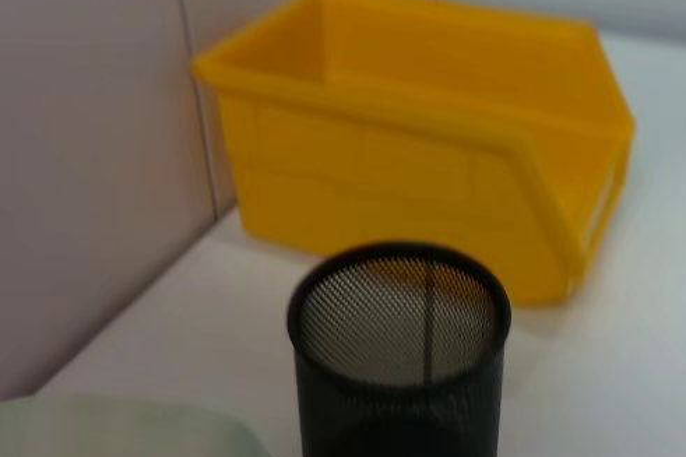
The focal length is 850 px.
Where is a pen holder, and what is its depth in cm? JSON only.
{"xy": [398, 364], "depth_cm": 36.8}
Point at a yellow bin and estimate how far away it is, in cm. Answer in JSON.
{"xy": [421, 136], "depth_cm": 42.0}
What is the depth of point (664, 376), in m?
0.43
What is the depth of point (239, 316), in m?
0.46
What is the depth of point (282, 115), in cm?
44.9
